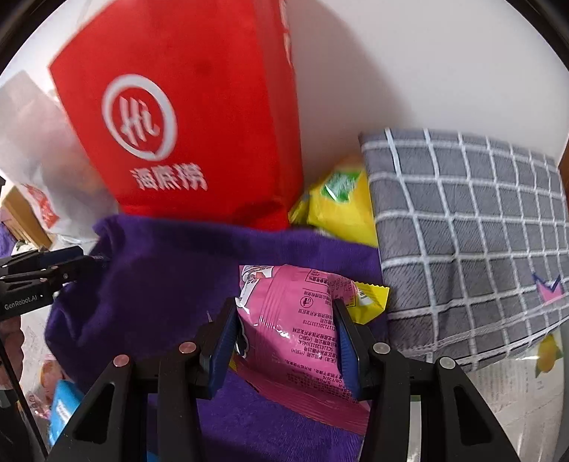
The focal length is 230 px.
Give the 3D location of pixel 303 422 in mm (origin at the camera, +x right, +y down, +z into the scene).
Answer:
(14, 137, 122)

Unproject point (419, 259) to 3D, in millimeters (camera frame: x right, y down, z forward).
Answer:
(101, 20, 151)

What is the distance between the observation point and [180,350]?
7.0 cm

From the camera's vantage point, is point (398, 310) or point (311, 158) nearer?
point (398, 310)

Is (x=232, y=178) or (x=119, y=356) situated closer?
(x=119, y=356)

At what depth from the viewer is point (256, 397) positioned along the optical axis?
0.138m

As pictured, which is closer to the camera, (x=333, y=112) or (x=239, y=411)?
(x=239, y=411)

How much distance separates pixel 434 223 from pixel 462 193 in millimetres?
55

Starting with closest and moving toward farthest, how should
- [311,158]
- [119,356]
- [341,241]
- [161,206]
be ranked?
[119,356] < [341,241] < [161,206] < [311,158]

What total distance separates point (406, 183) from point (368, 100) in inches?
4.22

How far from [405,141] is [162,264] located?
284 millimetres

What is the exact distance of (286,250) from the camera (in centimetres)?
20.0

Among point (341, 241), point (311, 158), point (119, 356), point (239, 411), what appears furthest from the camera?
point (311, 158)

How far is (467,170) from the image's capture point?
17.4cm

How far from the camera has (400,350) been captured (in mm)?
128

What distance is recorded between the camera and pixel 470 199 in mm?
170

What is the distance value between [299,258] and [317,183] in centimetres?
7.8

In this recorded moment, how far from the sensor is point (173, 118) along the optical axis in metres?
0.142

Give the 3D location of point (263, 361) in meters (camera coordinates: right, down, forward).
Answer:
(-0.010, 0.058, 0.090)

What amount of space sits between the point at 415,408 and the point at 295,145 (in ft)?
0.865

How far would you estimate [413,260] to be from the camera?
151 mm

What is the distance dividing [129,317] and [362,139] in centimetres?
30.4

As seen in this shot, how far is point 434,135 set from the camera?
0.185 metres
